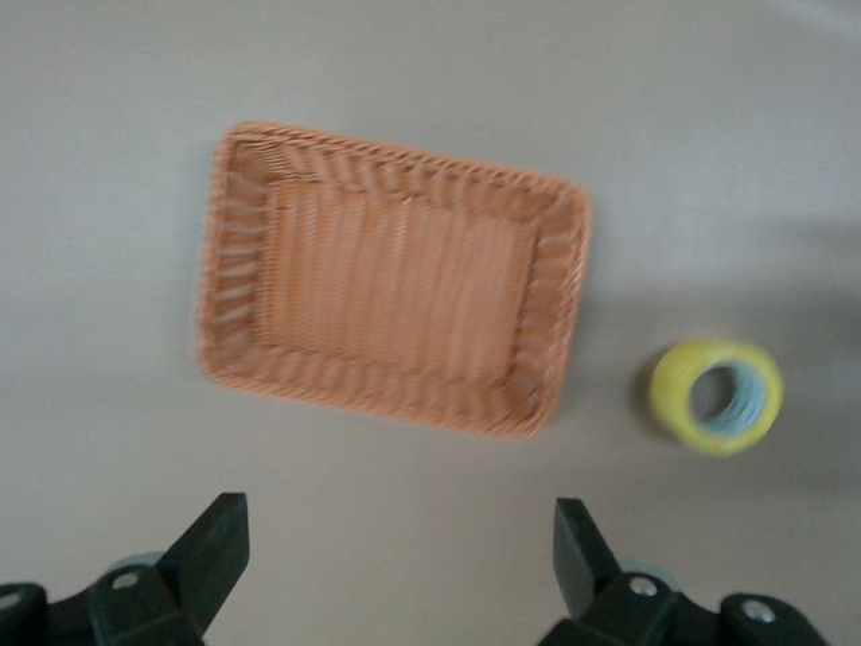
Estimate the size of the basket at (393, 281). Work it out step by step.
Physical span ≈ 30.4 cm
Edge pixels: (205, 247), (575, 314)
Span in the image = √((575 − 205)² + (314 − 247)²) = 376 px
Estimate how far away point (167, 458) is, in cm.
50.4
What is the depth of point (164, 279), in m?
0.480
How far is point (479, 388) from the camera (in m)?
0.489
